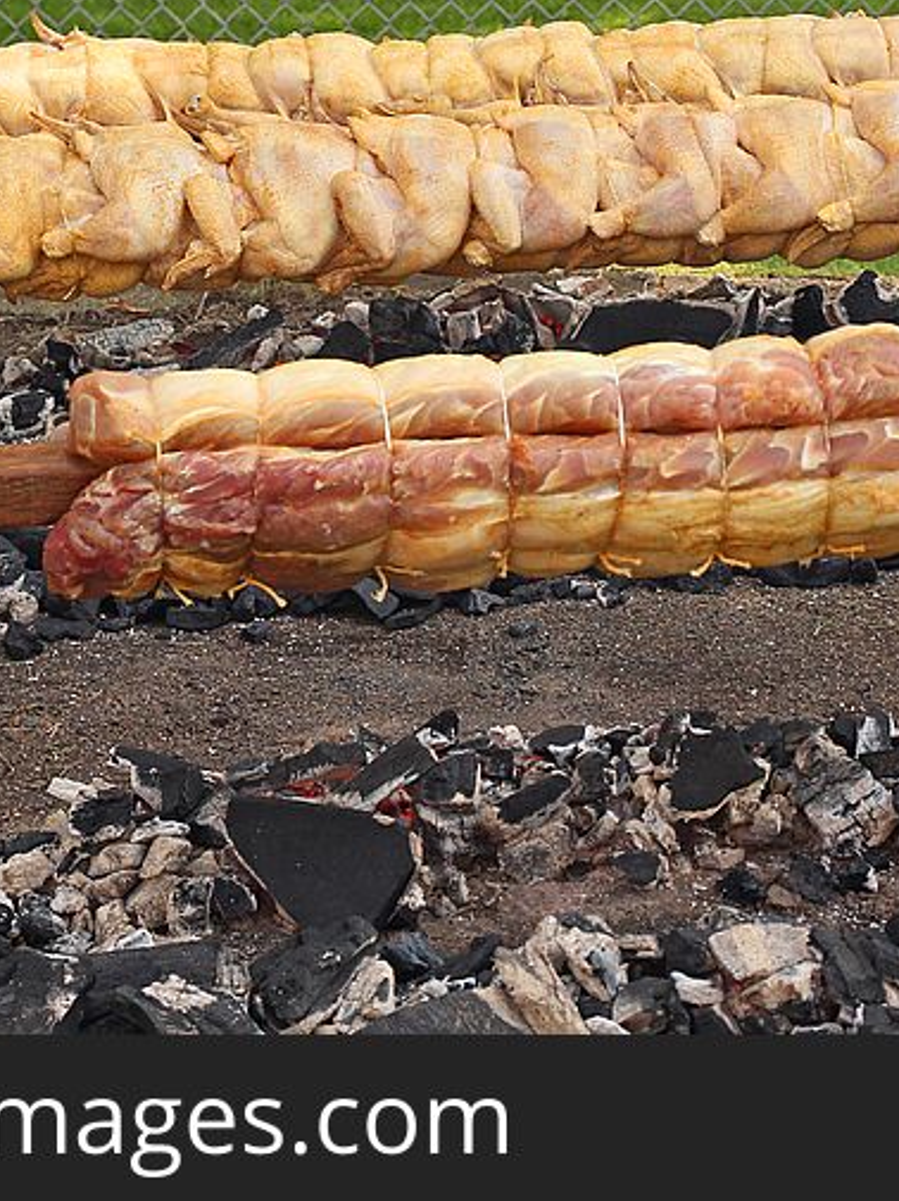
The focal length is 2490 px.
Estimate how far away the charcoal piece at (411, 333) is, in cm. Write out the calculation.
Opposite edges: (368, 328), (443, 328)
Actual size ≈ 18.8 cm
Size in the image = 443 - 368 = 75 px
Depth = focal length * actual size / size in the image = 2490 * 18.8 / 75 = 624.2 cm
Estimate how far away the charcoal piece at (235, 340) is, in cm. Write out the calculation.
Opposite edges: (183, 368), (284, 317)
Actual size ≈ 28.2 cm
Size in the image = sqrt((284 - 183)^2 + (368 - 317)^2) = 113 px
Depth = focal length * actual size / size in the image = 2490 * 28.2 / 113 = 621.4 cm
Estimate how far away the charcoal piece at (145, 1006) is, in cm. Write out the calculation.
Opposite edges: (58, 1023), (257, 1026)
Actual size ≈ 28.4 cm
Size in the image = sqrt((257 - 58)^2 + (1026 - 1023)^2) = 199 px
Depth = focal length * actual size / size in the image = 2490 * 28.4 / 199 = 355.4 cm
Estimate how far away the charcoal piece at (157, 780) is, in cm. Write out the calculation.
Opposite edges: (117, 747), (202, 810)
Actual size ≈ 17.9 cm
Size in the image = sqrt((202 - 117)^2 + (810 - 747)^2) = 106 px
Depth = focal length * actual size / size in the image = 2490 * 17.9 / 106 = 420.5 cm
